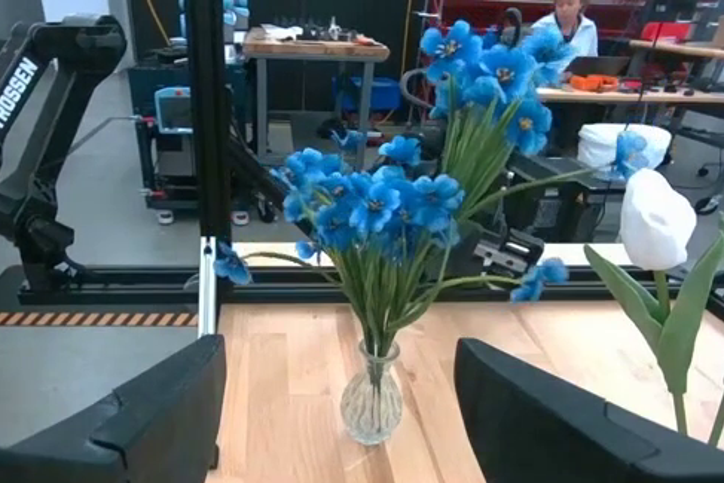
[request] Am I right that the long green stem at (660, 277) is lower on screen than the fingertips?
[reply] Nope
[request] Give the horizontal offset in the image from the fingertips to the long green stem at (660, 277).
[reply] Right: 7 inches
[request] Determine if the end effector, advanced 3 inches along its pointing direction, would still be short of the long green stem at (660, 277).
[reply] Yep
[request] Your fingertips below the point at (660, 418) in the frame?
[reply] Nope
